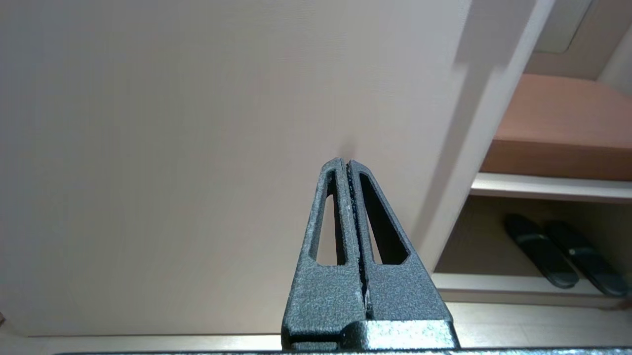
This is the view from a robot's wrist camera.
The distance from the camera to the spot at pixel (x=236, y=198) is 53.0 cm.
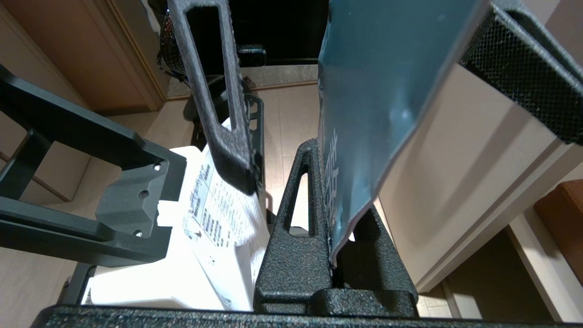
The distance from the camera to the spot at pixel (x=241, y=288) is 24.0 cm.
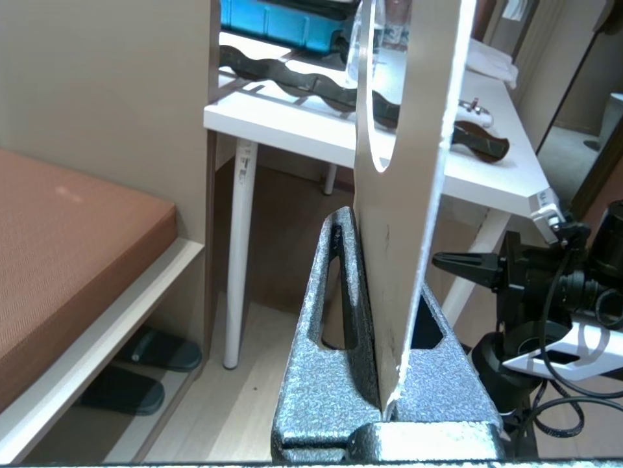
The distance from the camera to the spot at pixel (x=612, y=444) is 116.5 cm.
